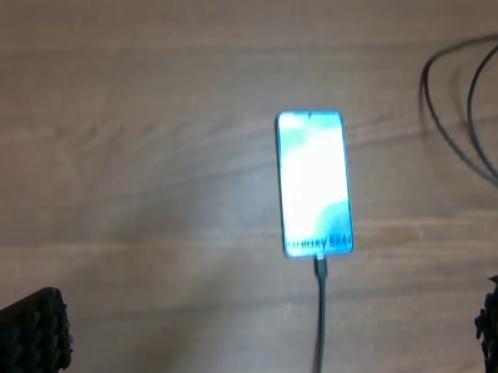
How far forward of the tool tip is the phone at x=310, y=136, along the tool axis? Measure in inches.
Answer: Approx. 13.8 in
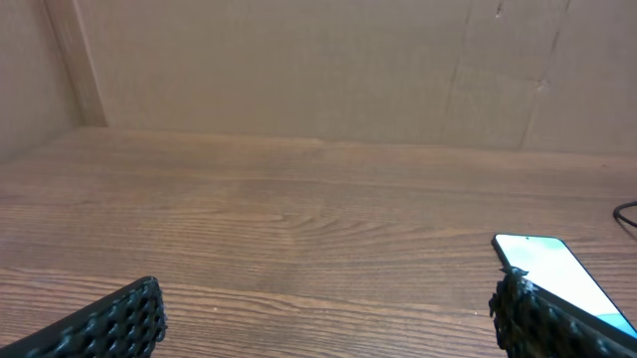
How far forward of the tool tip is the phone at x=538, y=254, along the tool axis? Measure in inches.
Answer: Approx. 7.9 in
